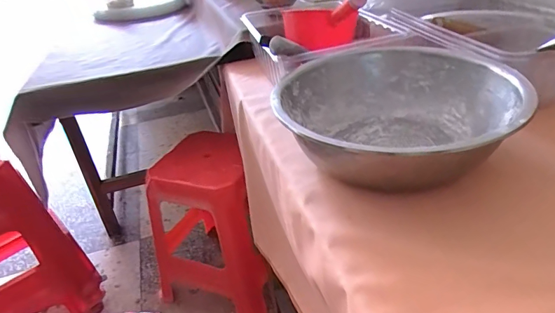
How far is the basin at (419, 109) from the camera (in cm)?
61.4
